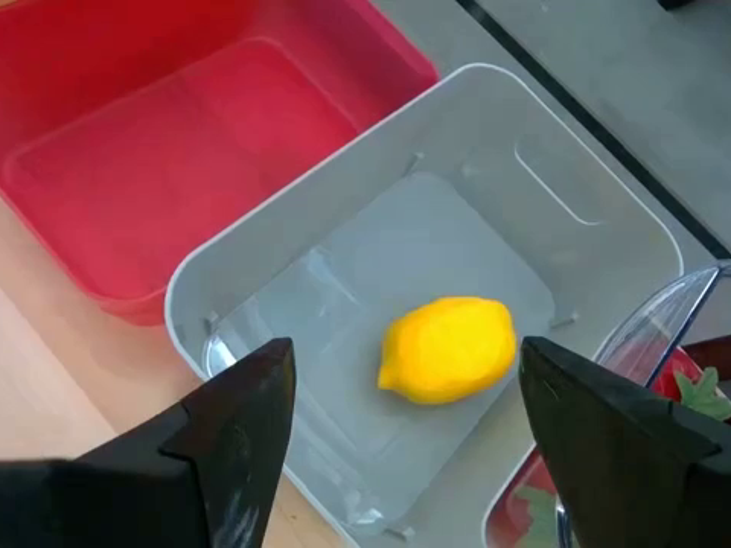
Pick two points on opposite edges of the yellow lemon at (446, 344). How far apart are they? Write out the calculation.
Real size ≈ 4.7 cm
Opposite edges: (446, 297), (446, 402)
Size in the image = 402 − 297 = 105 px
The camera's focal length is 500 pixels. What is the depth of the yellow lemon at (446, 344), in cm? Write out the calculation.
Distance from the camera = focal length × real size ÷ size in the image = 500 × 4.7 ÷ 105 = 22.4 cm
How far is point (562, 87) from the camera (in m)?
1.641
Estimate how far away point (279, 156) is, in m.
0.273
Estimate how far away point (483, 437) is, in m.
0.226
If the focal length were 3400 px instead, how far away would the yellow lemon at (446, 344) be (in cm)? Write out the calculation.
Distance from the camera = focal length × real size ÷ size in the image = 3400 × 4.7 ÷ 105 = 152.2 cm
